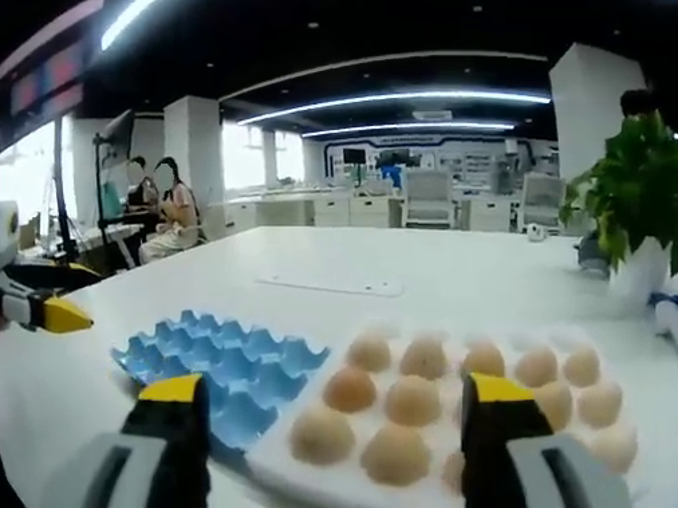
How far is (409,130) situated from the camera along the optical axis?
5.64m

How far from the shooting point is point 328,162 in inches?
237.05

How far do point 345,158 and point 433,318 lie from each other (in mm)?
5569

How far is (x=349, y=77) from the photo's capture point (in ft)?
12.43

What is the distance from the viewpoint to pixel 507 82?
333.6 centimetres

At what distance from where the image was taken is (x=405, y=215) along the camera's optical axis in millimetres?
2528

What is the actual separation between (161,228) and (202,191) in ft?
6.85

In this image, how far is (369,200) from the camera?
2627 mm

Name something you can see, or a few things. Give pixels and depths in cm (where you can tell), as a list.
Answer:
- white tray (346,485): 12.2 cm
- blue egg tray (224,357): 25.6 cm
- potted green plant (645,207)

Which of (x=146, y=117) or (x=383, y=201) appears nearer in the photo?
(x=383, y=201)

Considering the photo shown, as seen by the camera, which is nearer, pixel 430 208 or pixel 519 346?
pixel 519 346

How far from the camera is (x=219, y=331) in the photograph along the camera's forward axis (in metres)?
0.32

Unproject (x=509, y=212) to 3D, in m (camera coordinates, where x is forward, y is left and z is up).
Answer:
(2.179, -1.539, 0.367)

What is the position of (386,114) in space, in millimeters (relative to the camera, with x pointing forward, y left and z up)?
(5417, -1022, 2969)

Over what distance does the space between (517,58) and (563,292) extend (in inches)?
157.68

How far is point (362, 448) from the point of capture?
0.15 metres

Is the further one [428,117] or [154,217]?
[428,117]

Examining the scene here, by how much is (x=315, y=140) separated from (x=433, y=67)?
10.447ft
